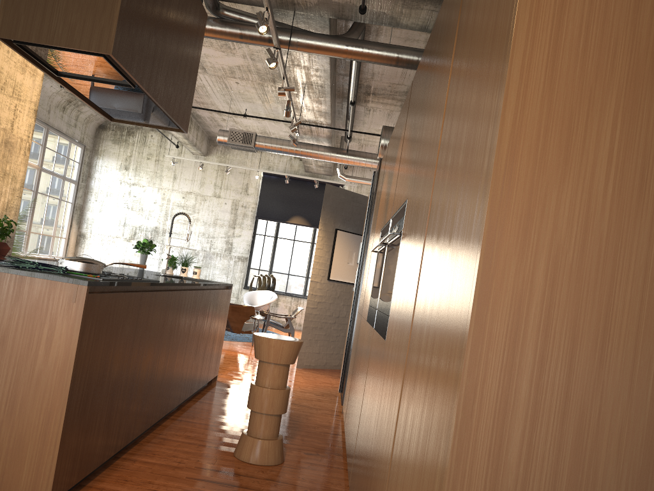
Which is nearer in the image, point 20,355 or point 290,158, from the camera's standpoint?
point 20,355

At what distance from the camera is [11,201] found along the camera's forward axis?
7019 millimetres

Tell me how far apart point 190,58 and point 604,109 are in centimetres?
383

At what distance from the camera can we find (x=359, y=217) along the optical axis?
1007cm

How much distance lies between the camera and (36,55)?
134 inches

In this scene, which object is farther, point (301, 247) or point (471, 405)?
point (301, 247)

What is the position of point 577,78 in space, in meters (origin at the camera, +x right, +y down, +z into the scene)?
(0.60, -0.44, 1.35)

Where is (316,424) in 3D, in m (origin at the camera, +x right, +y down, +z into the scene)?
(-0.11, 1.66, 5.88)

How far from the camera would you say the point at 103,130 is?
671 inches

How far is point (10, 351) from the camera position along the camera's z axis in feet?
9.86

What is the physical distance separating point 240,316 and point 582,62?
10.4 m

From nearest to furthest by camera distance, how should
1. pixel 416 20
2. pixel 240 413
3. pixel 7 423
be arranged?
1. pixel 7 423
2. pixel 240 413
3. pixel 416 20

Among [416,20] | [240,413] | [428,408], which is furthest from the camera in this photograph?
[416,20]

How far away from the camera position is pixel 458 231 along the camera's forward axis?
5.33 ft

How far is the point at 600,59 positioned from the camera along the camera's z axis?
1355 mm

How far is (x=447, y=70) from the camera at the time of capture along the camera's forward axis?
238 cm

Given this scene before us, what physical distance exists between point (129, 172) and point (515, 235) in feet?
56.1

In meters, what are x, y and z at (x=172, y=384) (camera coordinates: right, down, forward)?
(-1.39, 1.09, 5.09)

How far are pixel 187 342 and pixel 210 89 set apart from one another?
27.7 ft

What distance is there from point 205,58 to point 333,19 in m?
3.89

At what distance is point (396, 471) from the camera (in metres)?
2.05

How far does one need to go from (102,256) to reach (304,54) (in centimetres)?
1119
